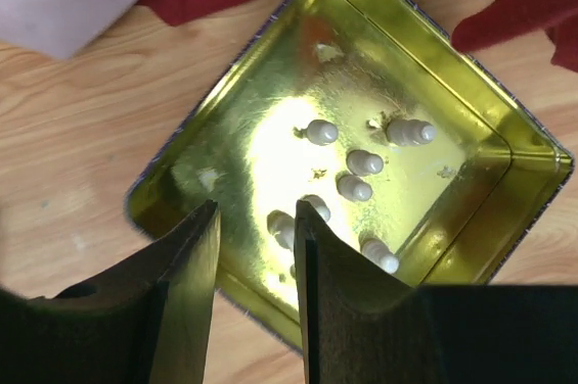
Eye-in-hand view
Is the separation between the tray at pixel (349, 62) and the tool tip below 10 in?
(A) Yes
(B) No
(A) Yes
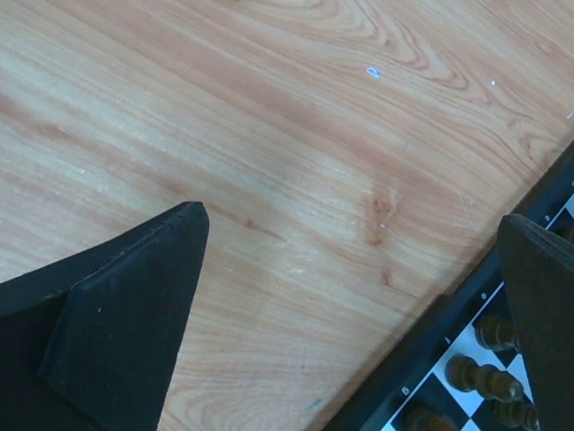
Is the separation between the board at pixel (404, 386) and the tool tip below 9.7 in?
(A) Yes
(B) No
(A) Yes
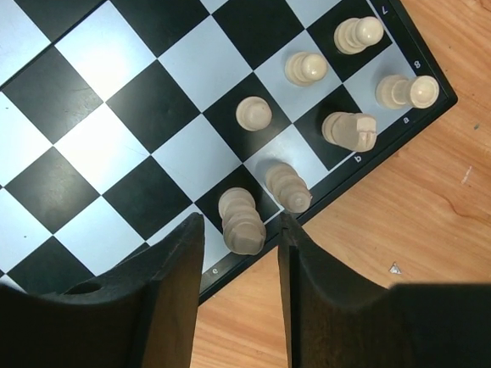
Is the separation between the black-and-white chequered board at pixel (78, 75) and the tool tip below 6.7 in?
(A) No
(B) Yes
(B) Yes
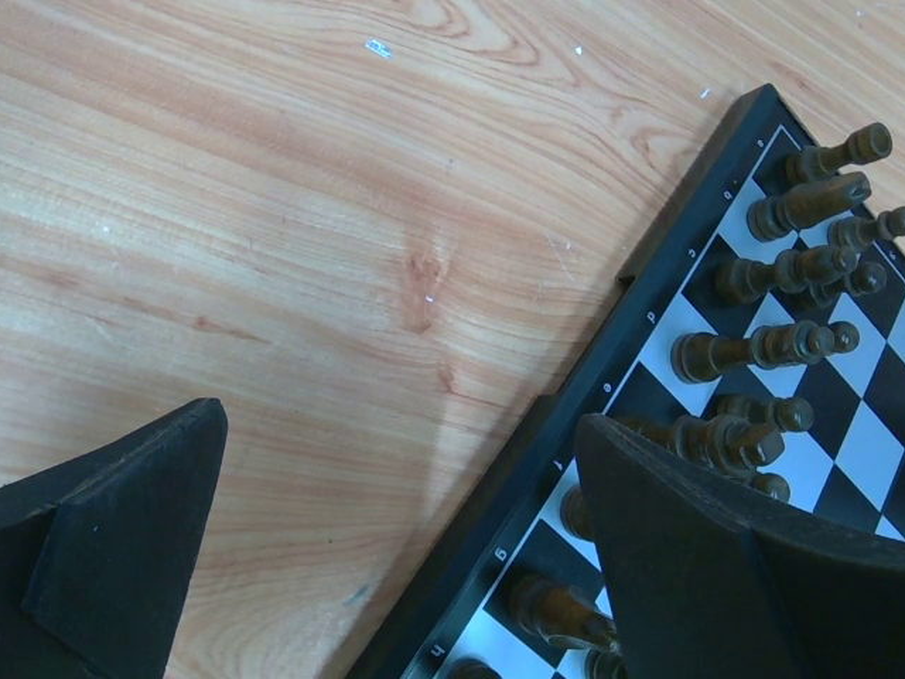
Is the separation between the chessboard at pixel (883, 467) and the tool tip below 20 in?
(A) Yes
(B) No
(A) Yes
